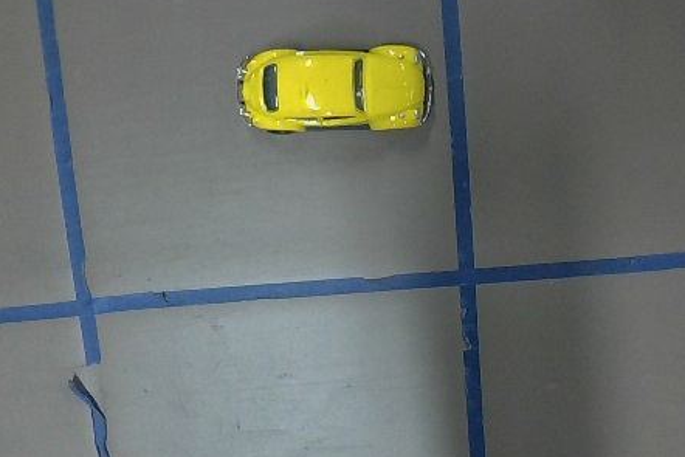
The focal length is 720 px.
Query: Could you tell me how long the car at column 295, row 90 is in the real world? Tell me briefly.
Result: The estimated length of the car at column 295, row 90 is 11 centimetres.
